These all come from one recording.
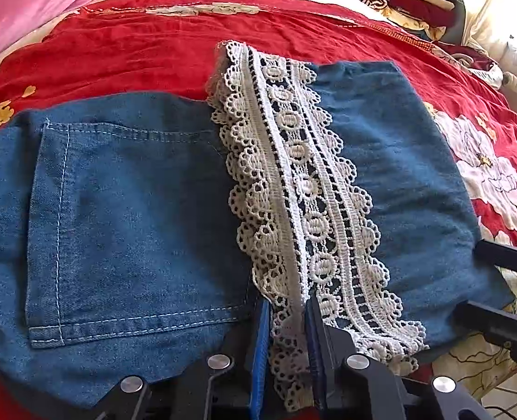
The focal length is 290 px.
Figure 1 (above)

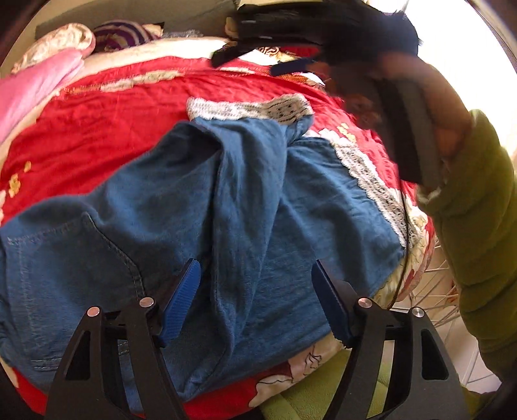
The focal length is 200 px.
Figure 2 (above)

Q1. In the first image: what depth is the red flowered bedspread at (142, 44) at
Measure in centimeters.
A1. 25.0

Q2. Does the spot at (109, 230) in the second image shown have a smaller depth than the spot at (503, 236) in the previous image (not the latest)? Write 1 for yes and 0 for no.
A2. 1

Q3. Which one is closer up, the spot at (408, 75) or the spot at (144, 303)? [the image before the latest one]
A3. spot at (144, 303)

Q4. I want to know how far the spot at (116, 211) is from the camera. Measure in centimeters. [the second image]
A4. 10.9

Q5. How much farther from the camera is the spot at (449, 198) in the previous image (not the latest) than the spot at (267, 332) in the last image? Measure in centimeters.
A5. 4.1

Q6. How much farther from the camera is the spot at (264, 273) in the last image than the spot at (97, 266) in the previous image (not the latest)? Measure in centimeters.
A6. 5.1

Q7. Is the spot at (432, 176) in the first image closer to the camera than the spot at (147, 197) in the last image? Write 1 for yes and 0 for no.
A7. 0

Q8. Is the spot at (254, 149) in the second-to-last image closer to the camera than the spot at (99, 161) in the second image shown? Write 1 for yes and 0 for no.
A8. 1

